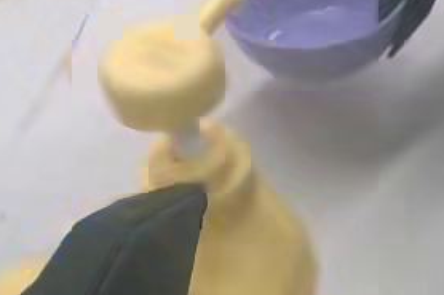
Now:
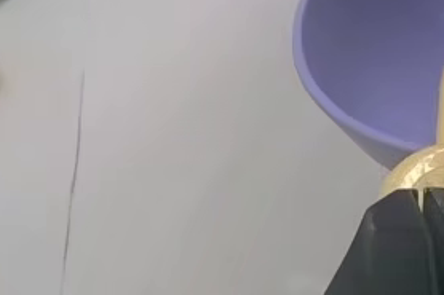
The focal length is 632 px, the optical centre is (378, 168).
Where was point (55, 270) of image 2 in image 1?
[15, 131]
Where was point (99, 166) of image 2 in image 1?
[86, 60]
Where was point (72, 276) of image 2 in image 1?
[27, 139]
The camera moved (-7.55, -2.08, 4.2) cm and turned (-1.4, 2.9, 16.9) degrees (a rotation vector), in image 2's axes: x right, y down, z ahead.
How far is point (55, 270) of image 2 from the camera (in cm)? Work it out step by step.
In image 1: (15, 131)
Lens distortion: small
Corrected for the turn = (15, 131) rotated by (1.4, -2.9, -16.9) degrees = (-25, 230)
Disparity in x = -25 - 55 = -80 px
Pixels from centre = -25 - 378 = -403 px
Depth = (focal length × move right - pixels from centre × move ahead) / disparity = (632 × (-7.55) - (-403) × 4.2) / (-80) = (-4771.6 - (-1692.6)) / (-80) = -3079 / (-80) = 38.5 cm
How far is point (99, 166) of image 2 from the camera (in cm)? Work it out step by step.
In image 1: (86, 60)
Lens distortion: small
Corrected for the turn = (86, 60) rotated by (1.4, -2.9, -16.9) degrees = (24, 138)
Disparity in x = 24 - 99 = -75 px
Pixels from centre = 24 - 378 = -354 px
Depth = (focal length × move right - pixels from centre × move ahead) / disparity = (632 × (-7.55) - (-354) × 4.2) / (-75) = (-4771.6 - (-1486.8)) / (-75) = -3284.8 / (-75) = 43.8 cm
